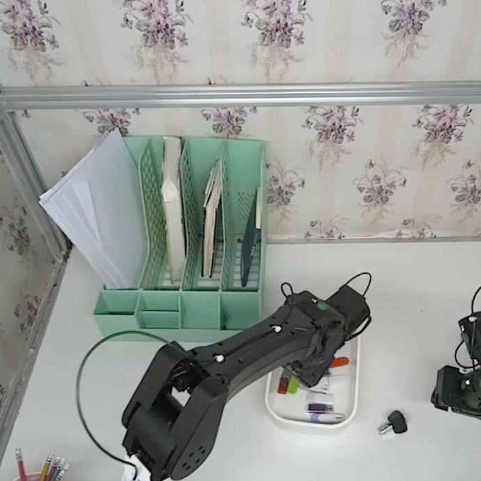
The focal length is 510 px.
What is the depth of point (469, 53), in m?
0.94
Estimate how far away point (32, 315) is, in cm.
113.9
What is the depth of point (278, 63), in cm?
95.7
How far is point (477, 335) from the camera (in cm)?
73.0
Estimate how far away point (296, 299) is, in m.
0.69
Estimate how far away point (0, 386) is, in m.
1.01
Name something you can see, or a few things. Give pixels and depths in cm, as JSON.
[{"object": "white paper stack", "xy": [99, 206], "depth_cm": 96.5}, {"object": "beige notebook in organizer", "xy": [216, 182], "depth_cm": 104.1}, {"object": "white book in organizer", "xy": [171, 190], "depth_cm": 94.5}]
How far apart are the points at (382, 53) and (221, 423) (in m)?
0.75
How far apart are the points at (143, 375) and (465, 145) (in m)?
0.86
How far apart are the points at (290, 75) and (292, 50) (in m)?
0.05
